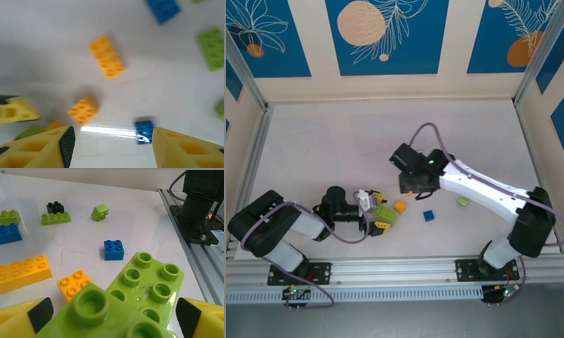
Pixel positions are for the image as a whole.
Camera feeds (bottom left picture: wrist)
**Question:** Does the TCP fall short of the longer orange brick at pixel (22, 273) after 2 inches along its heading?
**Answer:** Yes

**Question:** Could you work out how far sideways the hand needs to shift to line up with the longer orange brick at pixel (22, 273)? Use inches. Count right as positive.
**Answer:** -4.7

